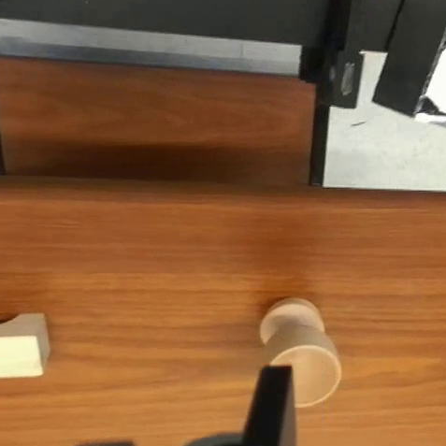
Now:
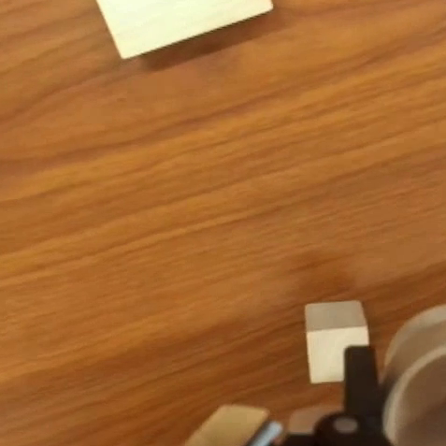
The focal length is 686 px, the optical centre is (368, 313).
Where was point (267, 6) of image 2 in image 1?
[39, 370]
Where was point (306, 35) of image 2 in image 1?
[67, 366]
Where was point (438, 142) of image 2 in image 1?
[140, 434]
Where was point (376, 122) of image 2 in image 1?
[102, 417]
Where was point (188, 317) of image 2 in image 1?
out of view
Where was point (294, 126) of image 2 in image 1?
[47, 409]
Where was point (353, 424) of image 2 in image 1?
on the gripper
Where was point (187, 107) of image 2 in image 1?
out of view
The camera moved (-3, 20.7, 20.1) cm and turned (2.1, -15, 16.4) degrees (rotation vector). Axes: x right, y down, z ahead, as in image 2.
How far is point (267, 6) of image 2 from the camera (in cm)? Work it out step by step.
Same point in image 1: (39, 370)
Lens distortion: small
Without the rotation = (39, 370) rotated by (-2.1, 15, -16.4) degrees = (266, 449)
Shift in y = 449 - 6 = 443 px
Pixels from centre = 449 - 313 = 136 px
Depth = (focal length × move down - pixels from centre × move ahead) / shift = (686 × 20.7 - 136 × 20.1) / 443 = (14200.2 - 2733.6) / 443 = 11466.6 / 443 = 25.9 cm
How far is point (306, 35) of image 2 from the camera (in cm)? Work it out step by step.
Same point in image 1: (67, 366)
Lens distortion: small
Without the rotation = (67, 366) rotated by (-2.1, 15, -16.4) degrees = (288, 440)
Shift in y = 440 - 35 = 405 px
Pixels from centre = 440 - 313 = 127 px
Depth = (focal length × move down - pixels from centre × move ahead) / shift = (686 × 20.7 - 127 × 20.1) / 405 = (14200.2 - 2552.7) / 405 = 11647.5 / 405 = 28.8 cm
